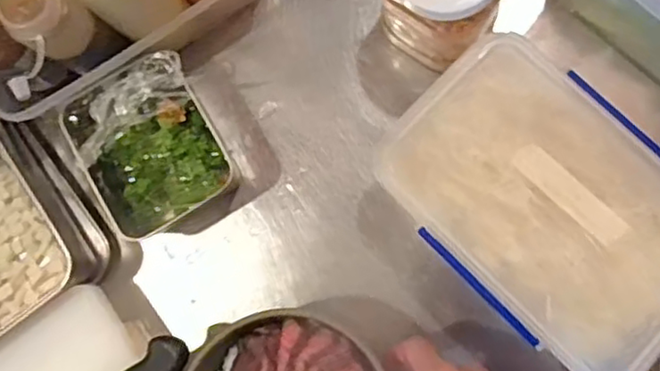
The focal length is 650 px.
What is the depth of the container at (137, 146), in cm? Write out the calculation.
Edges: (107, 78), (188, 216)
True size ≈ 13.7 cm
Apparent size = √((188 − 107)² + (216 − 78)²) = 160 px
Distance = focal length × true size / apparent size = 650 × 13.7 / 160 = 55.7 cm
